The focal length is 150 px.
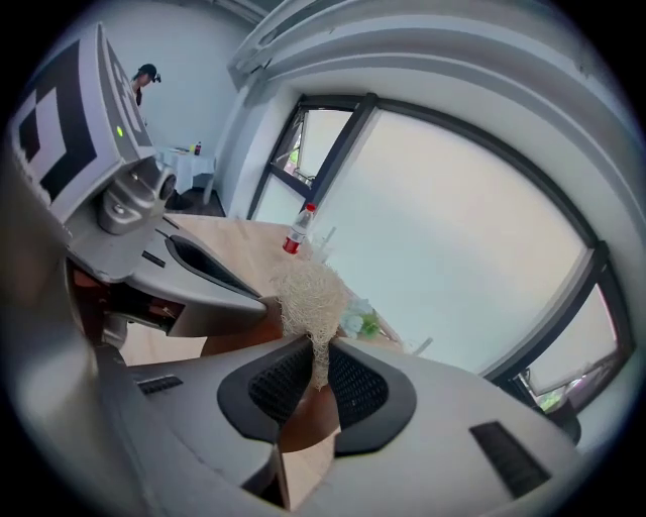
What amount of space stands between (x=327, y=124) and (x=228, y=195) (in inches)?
52.60

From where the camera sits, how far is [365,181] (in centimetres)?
91.1

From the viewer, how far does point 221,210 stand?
174.7 cm

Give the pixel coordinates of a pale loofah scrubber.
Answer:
(308, 298)

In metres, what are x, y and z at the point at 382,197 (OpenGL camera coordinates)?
(0.357, 0.367, -0.856)

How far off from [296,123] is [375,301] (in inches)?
71.24

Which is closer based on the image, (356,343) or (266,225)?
(356,343)

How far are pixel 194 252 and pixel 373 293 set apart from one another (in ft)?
3.13

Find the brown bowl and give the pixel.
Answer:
(305, 419)

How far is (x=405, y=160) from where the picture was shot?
74.2 cm

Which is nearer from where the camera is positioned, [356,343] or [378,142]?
[356,343]

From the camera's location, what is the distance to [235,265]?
0.41m

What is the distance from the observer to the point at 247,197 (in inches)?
62.85

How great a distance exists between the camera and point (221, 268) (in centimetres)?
10.9

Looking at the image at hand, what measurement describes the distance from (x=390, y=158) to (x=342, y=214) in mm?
482

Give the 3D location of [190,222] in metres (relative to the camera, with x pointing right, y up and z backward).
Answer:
(-0.473, 0.125, -0.433)

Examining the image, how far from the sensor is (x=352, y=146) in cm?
92.4

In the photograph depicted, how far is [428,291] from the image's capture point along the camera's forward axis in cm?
72.1

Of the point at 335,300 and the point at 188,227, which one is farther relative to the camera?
the point at 188,227
